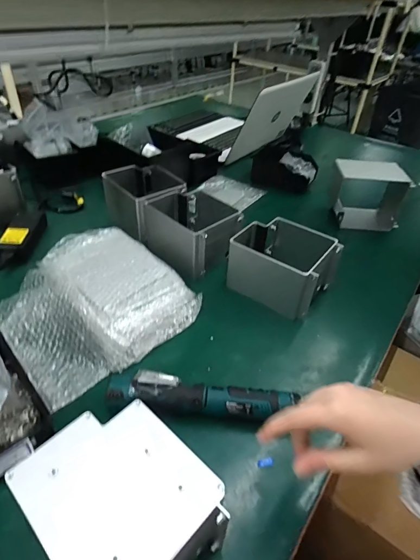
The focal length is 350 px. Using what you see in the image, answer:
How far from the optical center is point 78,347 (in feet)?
1.674

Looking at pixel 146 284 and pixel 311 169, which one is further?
pixel 311 169

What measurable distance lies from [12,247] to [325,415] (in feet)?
2.070

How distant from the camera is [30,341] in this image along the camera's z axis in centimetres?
52.6

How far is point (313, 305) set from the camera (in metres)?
0.647

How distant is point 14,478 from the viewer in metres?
0.302

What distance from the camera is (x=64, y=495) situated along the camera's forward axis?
0.295 meters

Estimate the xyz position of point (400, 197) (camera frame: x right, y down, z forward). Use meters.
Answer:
(0.431, -0.186, 0.793)

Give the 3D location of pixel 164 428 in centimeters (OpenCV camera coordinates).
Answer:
(-4.4, 14.5, 34.2)

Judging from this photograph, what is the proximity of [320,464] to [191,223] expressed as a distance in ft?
1.907

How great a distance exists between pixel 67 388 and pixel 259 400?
0.261 meters

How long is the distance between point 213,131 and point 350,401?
3.798 ft

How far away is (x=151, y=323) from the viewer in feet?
1.715

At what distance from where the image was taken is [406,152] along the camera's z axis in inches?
55.06

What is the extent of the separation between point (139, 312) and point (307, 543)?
48.9cm

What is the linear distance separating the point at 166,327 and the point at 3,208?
48.0cm

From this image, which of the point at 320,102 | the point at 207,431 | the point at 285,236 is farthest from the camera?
the point at 320,102

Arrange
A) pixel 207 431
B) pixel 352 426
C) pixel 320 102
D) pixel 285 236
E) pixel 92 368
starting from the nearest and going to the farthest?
pixel 352 426 < pixel 207 431 < pixel 92 368 < pixel 285 236 < pixel 320 102

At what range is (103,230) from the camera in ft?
2.095

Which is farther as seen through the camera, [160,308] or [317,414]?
[160,308]

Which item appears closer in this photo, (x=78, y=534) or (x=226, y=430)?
(x=78, y=534)

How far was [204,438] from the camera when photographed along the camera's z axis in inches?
16.76

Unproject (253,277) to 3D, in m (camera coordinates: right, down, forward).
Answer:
(0.075, -0.005, 0.610)
